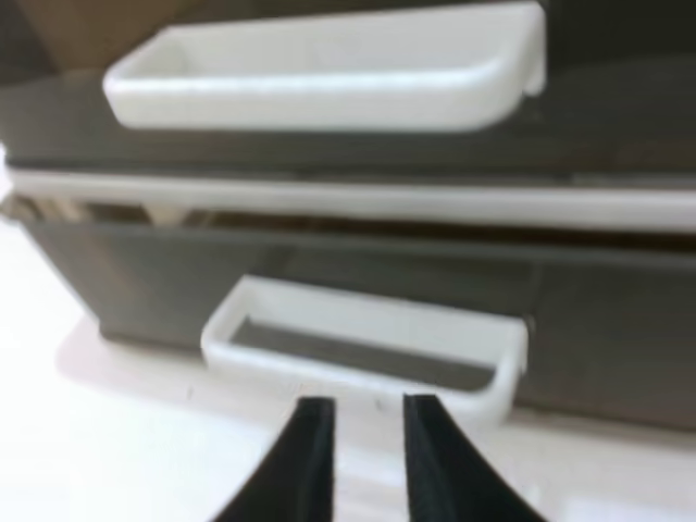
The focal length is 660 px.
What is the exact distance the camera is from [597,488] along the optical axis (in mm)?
222

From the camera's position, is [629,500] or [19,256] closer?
[629,500]

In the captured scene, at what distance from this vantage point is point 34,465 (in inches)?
10.62

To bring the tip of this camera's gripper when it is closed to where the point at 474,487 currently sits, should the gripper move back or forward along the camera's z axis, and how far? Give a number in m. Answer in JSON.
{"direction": "back", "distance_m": 0.035}

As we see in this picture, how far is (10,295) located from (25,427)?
0.091 m

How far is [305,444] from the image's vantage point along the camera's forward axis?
9.7 centimetres

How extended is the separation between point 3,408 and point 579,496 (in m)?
0.239

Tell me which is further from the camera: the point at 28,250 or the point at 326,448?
the point at 28,250

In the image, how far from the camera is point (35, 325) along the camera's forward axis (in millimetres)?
327

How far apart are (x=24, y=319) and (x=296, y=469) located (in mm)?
286

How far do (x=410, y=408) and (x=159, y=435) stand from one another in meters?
0.188

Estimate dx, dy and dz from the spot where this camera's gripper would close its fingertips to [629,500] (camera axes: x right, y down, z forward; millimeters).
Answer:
(88, 48, 98)

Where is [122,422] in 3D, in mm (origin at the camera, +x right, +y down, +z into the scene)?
(-95, 67, 278)

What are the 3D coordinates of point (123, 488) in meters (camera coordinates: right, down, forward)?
(-0.086, 0.086, 0.255)

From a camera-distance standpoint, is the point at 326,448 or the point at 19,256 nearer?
the point at 326,448

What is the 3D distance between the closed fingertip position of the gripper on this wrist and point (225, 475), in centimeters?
14.8

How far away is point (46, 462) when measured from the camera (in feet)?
0.886

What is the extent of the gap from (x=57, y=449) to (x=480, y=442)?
170 millimetres

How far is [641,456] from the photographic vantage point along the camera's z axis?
8.85 inches

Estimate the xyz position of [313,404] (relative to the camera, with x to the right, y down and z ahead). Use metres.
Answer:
(-0.006, 0.024, 0.113)

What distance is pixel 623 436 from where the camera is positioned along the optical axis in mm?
230

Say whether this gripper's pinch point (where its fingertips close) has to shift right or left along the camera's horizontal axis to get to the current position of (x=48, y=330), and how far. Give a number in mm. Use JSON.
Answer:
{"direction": "left", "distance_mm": 149}

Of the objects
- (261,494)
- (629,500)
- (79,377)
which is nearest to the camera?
(261,494)

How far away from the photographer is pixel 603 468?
0.741ft

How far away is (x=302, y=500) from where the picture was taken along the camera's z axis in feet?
0.274

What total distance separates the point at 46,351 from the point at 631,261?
26.0 centimetres

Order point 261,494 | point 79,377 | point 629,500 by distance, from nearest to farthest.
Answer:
point 261,494 → point 629,500 → point 79,377
